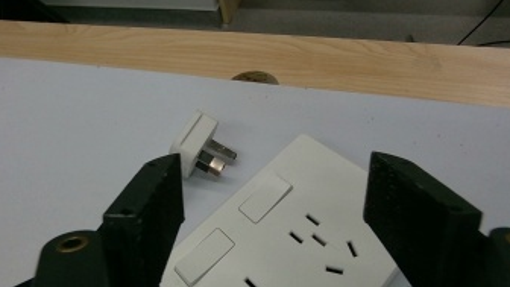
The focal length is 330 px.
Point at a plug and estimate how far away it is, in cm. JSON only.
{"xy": [195, 143], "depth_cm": 20.0}
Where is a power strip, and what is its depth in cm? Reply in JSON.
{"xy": [281, 269], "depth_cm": 15.4}
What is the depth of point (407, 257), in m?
0.083
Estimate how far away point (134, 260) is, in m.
0.069
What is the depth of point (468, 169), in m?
0.200
